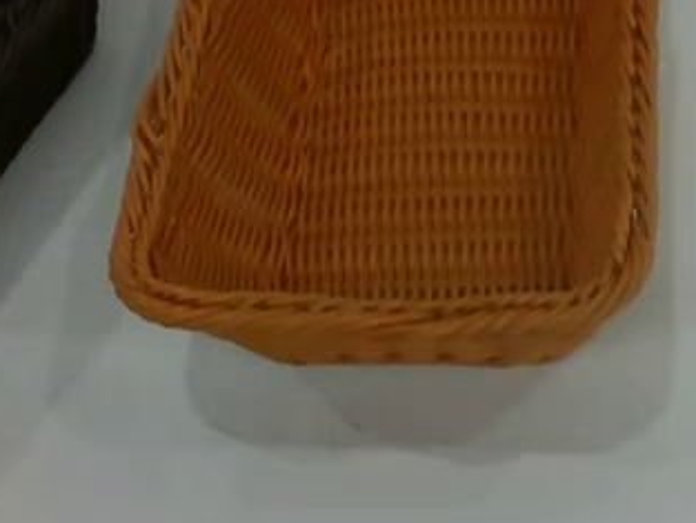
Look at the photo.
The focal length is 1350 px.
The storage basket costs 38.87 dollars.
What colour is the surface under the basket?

Light grey or white

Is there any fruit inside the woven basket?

No, there is no fruit in the part of the basket that can be seen.

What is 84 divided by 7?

12

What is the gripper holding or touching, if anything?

No gripper is visible, and nothing is seen being held.

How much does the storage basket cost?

38.87 dollars

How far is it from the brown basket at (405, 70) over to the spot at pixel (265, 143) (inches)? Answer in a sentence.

The distance is about 3 inches.

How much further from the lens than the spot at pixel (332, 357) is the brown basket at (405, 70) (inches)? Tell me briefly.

Just about 4 inches.

